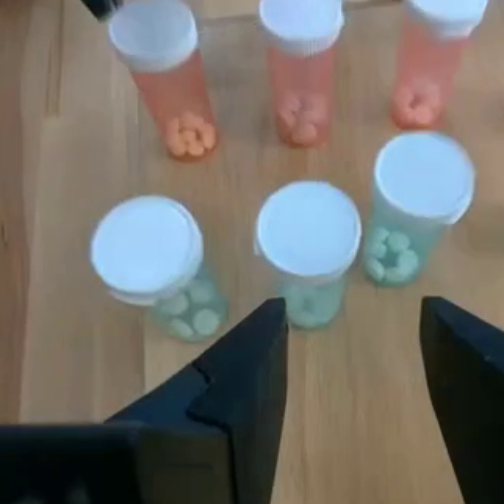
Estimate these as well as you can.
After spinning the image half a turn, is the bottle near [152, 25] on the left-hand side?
no
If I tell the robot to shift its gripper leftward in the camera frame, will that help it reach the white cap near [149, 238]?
yes
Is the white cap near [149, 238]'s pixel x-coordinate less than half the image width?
yes
